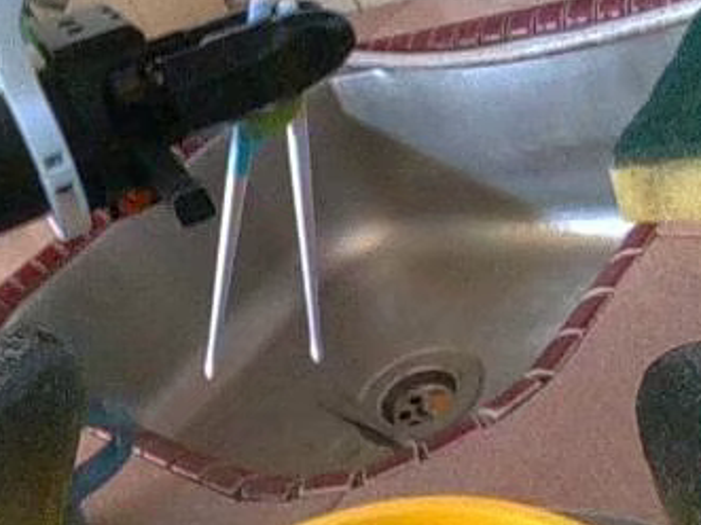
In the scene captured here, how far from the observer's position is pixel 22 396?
0.256 ft

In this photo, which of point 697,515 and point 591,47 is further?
point 591,47

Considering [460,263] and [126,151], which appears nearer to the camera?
[126,151]

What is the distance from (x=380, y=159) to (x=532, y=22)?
0.558ft

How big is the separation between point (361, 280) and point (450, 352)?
0.130 m

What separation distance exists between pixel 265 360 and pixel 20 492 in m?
0.542

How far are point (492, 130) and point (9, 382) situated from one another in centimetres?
48.7

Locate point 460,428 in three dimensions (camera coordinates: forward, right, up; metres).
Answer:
(0.244, 0.031, -0.048)

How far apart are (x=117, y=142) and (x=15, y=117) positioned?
30 millimetres

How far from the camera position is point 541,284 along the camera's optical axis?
542mm

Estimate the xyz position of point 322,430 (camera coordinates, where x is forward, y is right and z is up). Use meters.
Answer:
(0.534, -0.018, -0.107)

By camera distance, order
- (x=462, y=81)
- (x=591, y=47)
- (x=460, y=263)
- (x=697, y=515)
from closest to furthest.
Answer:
1. (x=697, y=515)
2. (x=591, y=47)
3. (x=462, y=81)
4. (x=460, y=263)

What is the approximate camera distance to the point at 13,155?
238mm

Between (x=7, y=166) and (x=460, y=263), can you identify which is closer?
(x=7, y=166)

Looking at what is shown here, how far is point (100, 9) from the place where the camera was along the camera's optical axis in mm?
261

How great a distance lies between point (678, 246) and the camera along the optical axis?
26.9 cm

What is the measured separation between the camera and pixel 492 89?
517mm

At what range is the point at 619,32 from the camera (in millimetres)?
432

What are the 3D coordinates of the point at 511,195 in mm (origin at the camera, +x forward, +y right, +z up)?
(570, 104, 42)

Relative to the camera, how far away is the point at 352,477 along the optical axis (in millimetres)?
247

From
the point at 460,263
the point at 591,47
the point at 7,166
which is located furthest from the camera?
the point at 460,263

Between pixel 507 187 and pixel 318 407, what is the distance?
18.9cm

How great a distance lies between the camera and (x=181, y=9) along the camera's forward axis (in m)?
0.690
